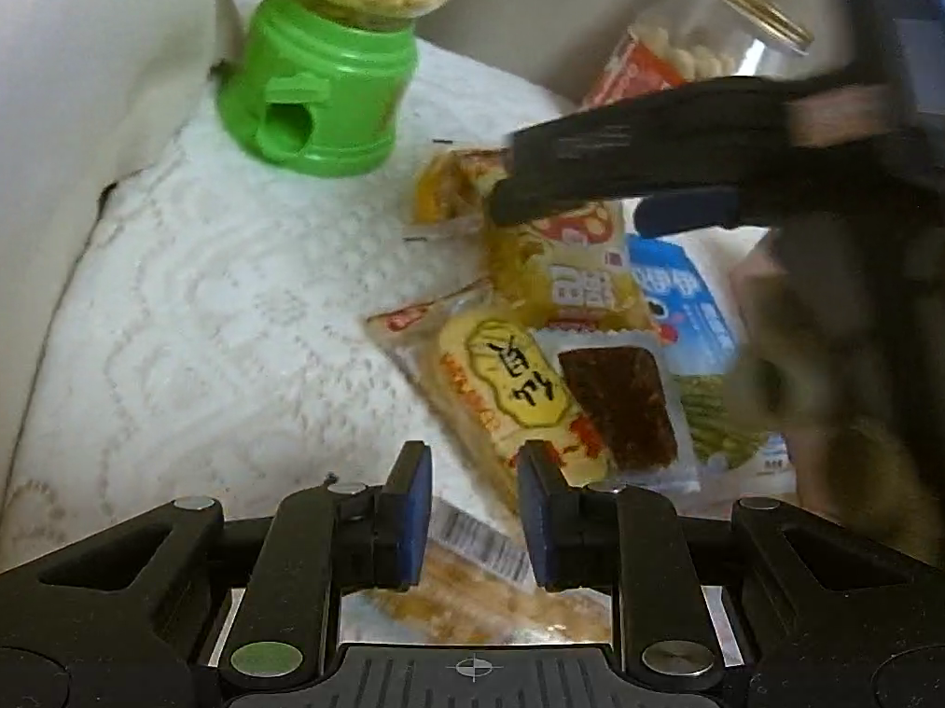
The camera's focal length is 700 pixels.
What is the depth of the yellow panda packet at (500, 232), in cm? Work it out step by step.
Actual size ≈ 11.1 cm
Edge pixels: (413, 192), (645, 299)
Size in pixels = sqrt((645 - 413)^2 + (299 - 192)^2) = 255 px
Distance from the camera = focal length * actual size / size in pixels = 700 * 11.1 / 255 = 30.5 cm
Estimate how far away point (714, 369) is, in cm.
30.5
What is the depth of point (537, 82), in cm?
47.7
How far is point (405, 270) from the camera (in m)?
0.280
